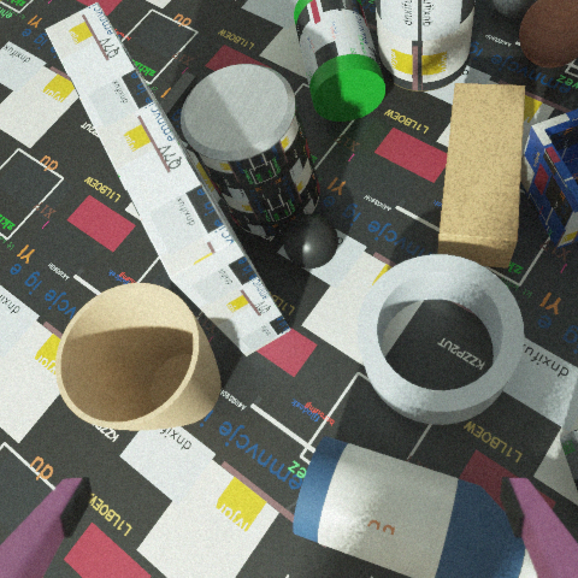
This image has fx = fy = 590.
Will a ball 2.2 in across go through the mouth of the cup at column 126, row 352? yes
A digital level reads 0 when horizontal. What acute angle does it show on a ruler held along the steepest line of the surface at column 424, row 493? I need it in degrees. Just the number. 30
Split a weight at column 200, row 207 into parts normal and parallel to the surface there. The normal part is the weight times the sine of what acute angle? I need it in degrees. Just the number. 90
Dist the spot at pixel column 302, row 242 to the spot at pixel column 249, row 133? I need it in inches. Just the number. 3.4
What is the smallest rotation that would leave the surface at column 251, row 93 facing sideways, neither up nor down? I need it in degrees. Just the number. 90
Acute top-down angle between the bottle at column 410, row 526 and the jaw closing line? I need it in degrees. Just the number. 18
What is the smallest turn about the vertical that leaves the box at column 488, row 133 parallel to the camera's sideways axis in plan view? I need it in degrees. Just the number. 79
